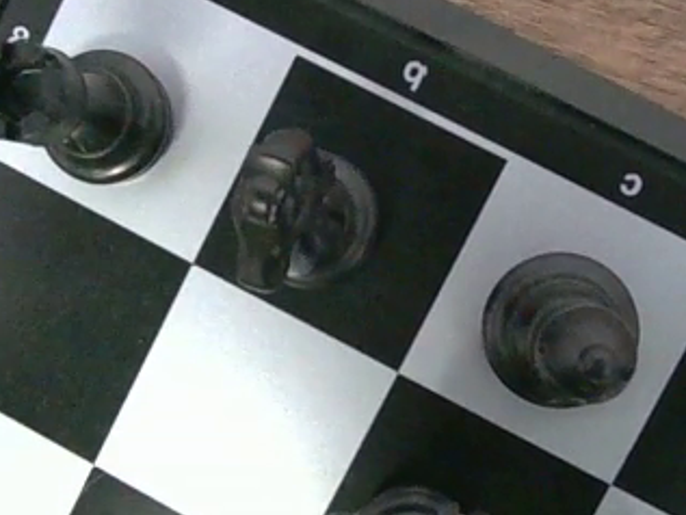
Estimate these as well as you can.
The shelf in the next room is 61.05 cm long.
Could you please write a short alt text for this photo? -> Overhead close-up of dark chess pieces on a tilted black and white board with a lettered border.
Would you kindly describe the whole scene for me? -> This is a close view from above of one side of a black and white chessboard, set at an angle on a brown wood-grain surface. Dark chess pieces stand along the row nearest the lettered border, and part of another dark piece shows at the bottom edge.
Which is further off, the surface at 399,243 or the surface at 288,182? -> the surface at 399,243
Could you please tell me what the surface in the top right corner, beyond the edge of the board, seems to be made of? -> It seems to be made of brown wood, or something with a wood-grain finish.
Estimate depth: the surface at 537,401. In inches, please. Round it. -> 4 in
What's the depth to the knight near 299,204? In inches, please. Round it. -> 3 in
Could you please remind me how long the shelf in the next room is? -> The shelf in the next room is 61.05 cm long.
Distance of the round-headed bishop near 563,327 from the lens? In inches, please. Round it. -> 3 in
